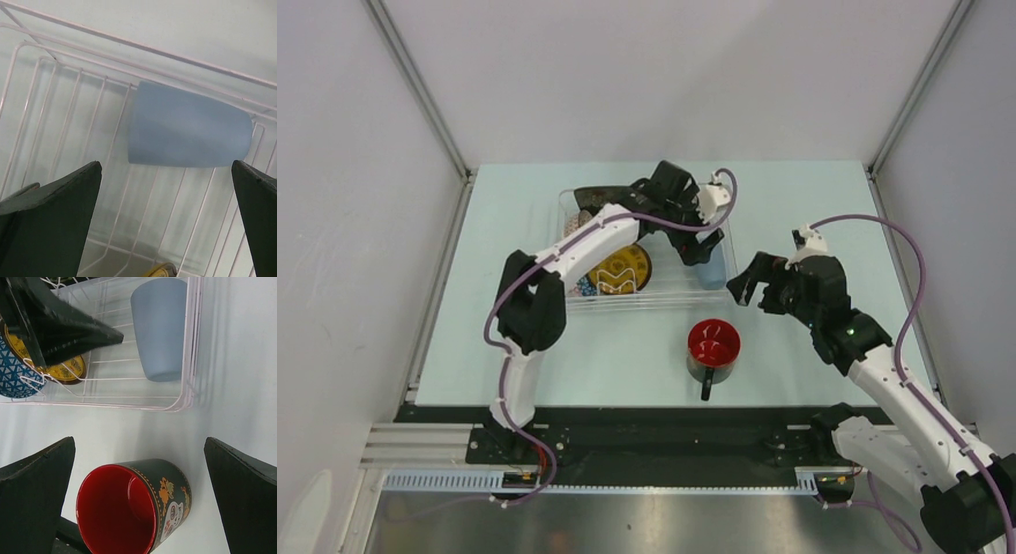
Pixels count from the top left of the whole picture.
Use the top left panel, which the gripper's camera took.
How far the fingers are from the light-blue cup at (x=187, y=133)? The gap is 5.1 cm.
